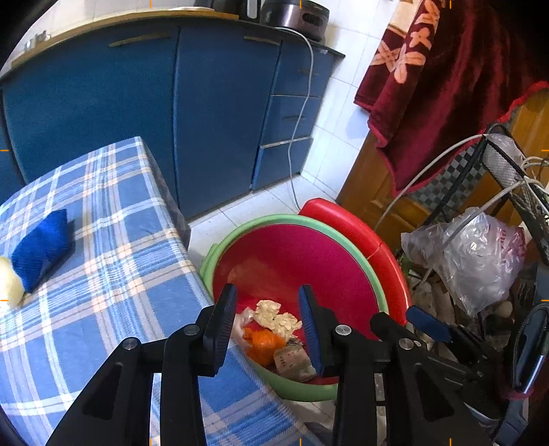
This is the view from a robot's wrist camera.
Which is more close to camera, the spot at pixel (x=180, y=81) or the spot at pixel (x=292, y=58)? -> The spot at pixel (x=180, y=81) is closer.
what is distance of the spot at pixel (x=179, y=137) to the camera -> Roughly 549 millimeters.
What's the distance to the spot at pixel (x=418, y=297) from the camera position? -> It's roughly 473 millimeters from the lens.
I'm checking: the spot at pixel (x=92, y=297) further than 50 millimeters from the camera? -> Yes.
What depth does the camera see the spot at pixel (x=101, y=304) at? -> I'd say 120 millimeters.
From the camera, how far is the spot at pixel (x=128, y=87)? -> That's 324 millimeters.
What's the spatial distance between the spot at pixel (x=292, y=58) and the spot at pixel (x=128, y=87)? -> About 587 millimeters.
